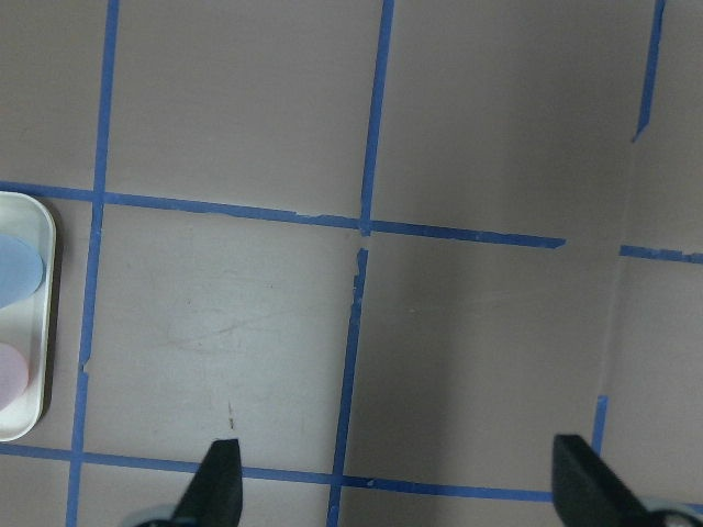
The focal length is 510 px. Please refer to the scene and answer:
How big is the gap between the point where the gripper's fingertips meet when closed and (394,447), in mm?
337

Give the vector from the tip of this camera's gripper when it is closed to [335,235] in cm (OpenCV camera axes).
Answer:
(-3.0, -8.5, 30.5)

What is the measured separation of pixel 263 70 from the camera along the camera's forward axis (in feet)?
1.495

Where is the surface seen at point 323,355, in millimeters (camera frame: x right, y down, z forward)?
(-29, 83, 471)

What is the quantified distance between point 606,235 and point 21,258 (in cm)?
51.6

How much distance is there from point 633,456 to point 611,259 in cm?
18.9

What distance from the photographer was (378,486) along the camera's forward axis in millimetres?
478

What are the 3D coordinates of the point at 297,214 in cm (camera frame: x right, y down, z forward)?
(-5.2, -4.6, 46.3)

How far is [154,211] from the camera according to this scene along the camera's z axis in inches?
18.13

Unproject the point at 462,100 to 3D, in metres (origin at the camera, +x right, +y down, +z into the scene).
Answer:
(0.098, -0.150, 0.461)

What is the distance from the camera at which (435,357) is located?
0.474m

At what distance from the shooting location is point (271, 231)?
18.26 inches

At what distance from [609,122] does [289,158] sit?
0.294 m

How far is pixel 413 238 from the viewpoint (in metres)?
0.467

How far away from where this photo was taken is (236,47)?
0.454 metres

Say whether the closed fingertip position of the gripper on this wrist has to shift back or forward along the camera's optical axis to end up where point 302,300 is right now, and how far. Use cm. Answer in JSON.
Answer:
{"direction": "forward", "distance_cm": 30.8}

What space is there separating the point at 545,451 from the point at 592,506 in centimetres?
39.9

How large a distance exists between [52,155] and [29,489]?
30.9 cm

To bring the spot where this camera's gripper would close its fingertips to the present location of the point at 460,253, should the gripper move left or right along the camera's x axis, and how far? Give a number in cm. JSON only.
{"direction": "right", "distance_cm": 8.5}

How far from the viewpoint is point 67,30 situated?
0.449 m

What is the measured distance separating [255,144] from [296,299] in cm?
14.5

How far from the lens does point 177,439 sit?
472 millimetres
